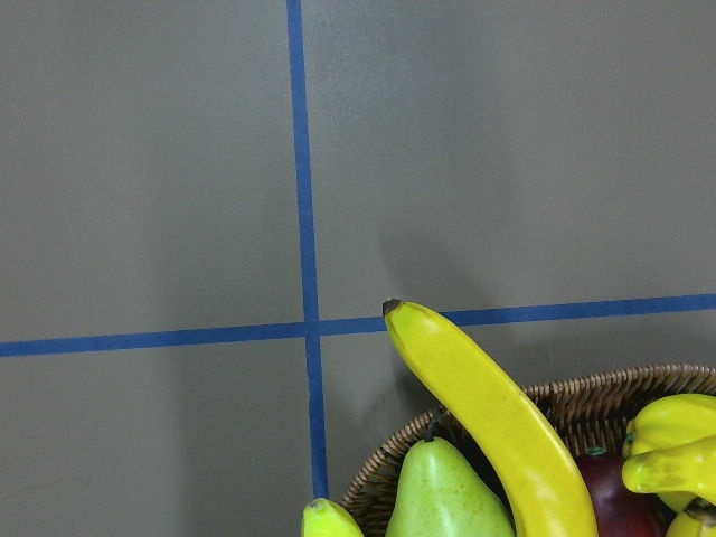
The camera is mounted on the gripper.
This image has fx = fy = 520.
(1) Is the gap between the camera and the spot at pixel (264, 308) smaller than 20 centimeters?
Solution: no
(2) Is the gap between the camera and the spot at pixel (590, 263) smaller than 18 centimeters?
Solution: no
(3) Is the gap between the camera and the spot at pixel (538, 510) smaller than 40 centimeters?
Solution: yes
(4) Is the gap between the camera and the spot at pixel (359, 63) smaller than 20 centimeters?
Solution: no
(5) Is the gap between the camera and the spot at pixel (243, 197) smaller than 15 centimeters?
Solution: no
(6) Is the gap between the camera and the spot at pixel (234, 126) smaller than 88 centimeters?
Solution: yes
